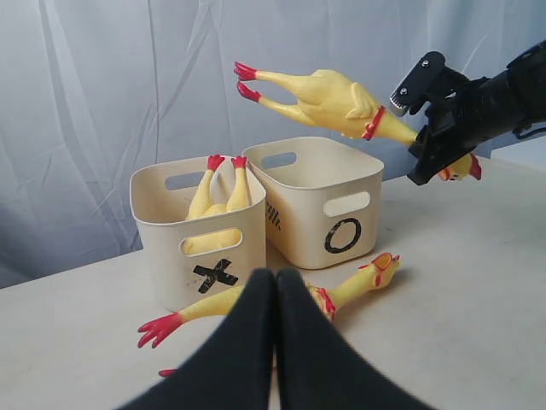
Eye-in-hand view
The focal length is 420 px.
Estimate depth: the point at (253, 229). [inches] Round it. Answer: 22 inches
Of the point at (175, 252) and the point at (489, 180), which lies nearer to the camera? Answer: the point at (175, 252)
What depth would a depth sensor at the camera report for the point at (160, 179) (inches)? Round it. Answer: 28 inches
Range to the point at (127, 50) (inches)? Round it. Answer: 29 inches
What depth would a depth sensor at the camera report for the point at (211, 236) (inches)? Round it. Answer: 22 inches
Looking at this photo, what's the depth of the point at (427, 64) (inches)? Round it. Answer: 18 inches
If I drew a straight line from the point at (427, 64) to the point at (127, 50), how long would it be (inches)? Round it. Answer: 21 inches
